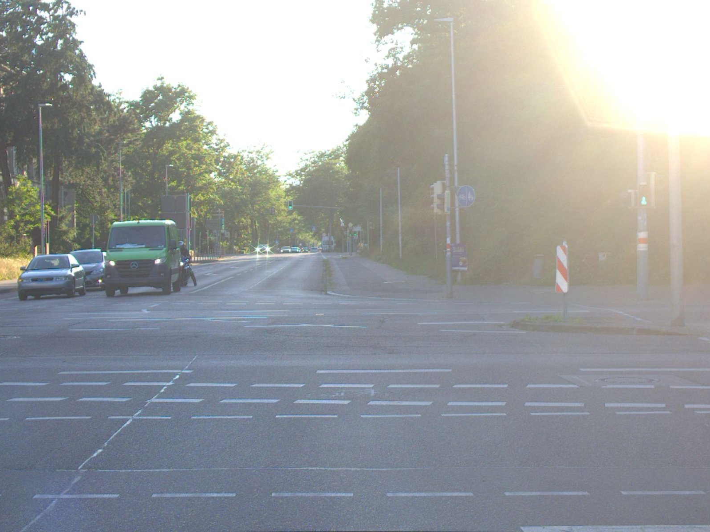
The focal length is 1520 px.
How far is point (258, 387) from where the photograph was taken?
15.9m

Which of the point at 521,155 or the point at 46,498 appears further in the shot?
the point at 521,155

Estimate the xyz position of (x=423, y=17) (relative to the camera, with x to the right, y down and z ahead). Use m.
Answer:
(2.45, -8.78, 54.13)

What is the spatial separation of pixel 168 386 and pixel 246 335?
775 centimetres

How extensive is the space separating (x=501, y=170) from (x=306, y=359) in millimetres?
30418

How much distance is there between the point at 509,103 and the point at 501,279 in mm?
9100

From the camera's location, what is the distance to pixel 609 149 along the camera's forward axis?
42.9 m

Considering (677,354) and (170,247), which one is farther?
(170,247)

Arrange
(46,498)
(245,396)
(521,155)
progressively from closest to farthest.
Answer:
(46,498)
(245,396)
(521,155)

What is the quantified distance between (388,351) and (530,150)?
2896cm

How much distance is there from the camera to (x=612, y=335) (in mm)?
23188

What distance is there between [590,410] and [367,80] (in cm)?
4079

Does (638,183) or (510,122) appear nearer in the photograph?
(638,183)

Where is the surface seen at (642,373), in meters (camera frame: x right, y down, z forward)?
(3.22, 1.20, 17.03)

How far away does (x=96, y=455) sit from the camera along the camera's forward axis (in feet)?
35.3

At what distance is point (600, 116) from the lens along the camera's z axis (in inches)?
1787

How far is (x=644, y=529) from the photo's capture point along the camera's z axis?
810cm

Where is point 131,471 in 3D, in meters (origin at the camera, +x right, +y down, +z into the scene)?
(-1.48, 1.35, 10.08)

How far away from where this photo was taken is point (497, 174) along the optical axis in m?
48.8

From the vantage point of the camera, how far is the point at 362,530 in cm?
804

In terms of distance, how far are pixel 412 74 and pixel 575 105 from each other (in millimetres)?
14043

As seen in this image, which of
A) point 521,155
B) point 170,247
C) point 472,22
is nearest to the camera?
point 170,247

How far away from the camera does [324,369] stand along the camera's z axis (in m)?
17.9
